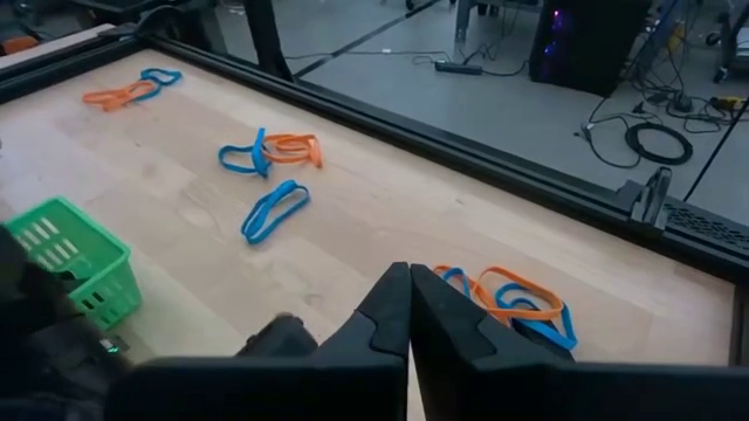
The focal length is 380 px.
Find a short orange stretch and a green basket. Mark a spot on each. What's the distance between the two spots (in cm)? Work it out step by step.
Short orange stretch: at (493, 269), depth ≈ 29.7 cm
Green basket: at (68, 244), depth ≈ 31.7 cm
Gap in the image plane ≈ 35.2 cm
Depth gap = 31.7 - 29.7 = 2.0 cm
Straight-line distance = √(gap in the image plane² + depth gap²) = √(35.2² + 2.0²) = 35.3 cm
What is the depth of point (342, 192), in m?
0.38
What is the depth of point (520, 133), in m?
1.81
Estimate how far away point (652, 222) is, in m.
0.30
